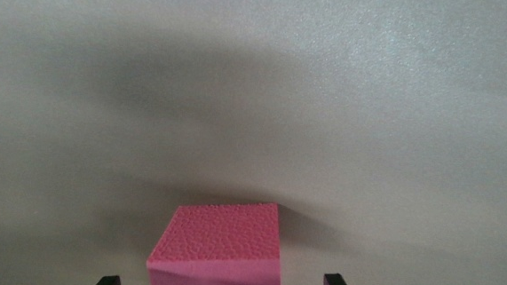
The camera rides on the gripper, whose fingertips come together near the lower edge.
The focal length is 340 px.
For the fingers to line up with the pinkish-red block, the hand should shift 0.003 m to the left.
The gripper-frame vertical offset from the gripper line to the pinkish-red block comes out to 0.014 m up.
